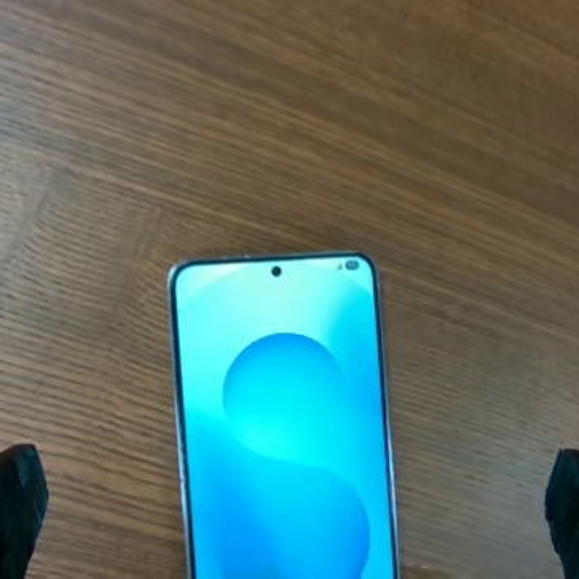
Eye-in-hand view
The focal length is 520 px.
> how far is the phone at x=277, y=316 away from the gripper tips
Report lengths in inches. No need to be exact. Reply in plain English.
Around 3 inches to the phone at x=277, y=316.
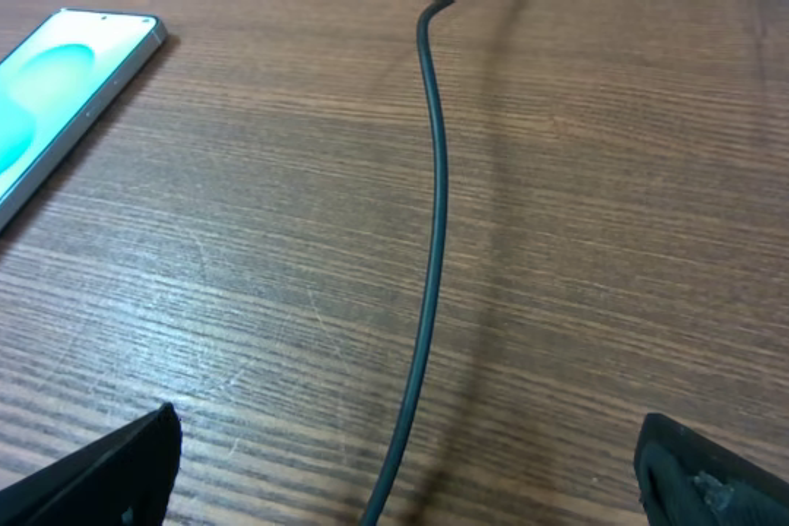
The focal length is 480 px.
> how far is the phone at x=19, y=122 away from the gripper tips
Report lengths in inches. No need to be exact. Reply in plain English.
Around 8 inches to the phone at x=19, y=122.
